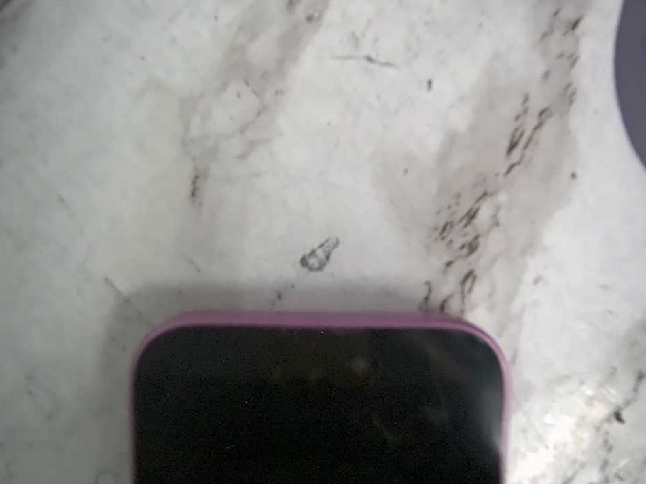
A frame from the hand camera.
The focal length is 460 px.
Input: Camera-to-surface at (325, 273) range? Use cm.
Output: The camera is 9.0 cm from the surface at (325, 273).
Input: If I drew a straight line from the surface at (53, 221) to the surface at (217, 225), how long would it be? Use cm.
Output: About 3.1 cm.
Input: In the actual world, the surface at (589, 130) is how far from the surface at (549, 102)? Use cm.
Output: Around 1.0 cm, point to point.
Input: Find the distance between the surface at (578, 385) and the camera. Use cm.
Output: About 9.4 cm from the camera.
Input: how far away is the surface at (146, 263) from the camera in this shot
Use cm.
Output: 8.8 cm or so.
